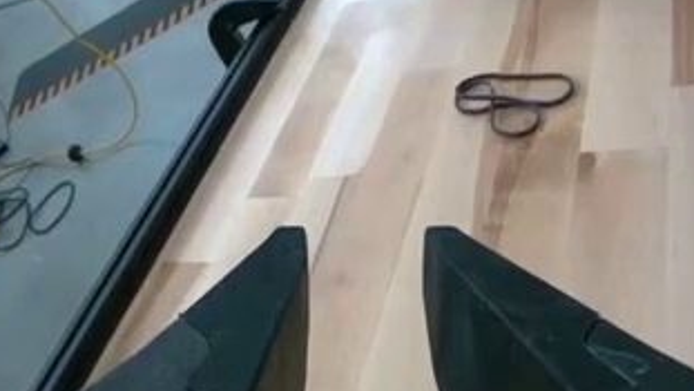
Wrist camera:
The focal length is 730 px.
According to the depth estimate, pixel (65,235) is 223.9 centimetres from the camera.
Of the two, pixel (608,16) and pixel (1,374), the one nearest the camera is pixel (608,16).
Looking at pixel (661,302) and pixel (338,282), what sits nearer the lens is pixel (661,302).
